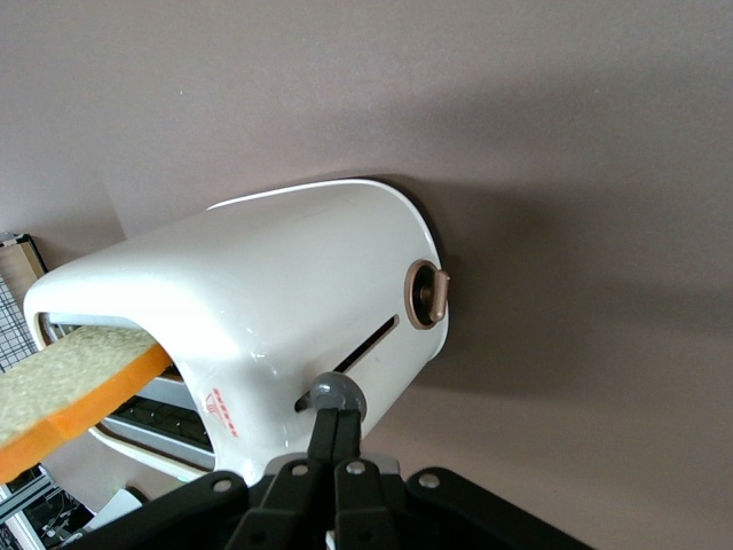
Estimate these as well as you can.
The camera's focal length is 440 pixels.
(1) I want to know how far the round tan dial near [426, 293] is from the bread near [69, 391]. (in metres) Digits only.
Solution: 0.179
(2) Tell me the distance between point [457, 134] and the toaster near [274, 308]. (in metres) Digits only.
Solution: 0.146
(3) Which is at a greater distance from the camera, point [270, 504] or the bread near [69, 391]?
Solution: bread near [69, 391]
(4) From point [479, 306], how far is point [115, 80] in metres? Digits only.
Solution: 0.371
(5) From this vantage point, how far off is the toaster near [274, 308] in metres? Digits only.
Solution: 0.174
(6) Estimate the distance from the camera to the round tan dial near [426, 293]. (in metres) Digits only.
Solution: 0.247
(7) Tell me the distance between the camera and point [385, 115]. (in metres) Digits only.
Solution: 0.265
